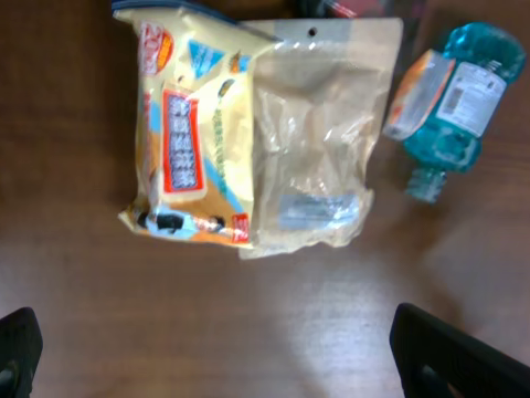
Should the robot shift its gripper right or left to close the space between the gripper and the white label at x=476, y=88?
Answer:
Right.
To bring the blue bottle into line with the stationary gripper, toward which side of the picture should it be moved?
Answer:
Left.
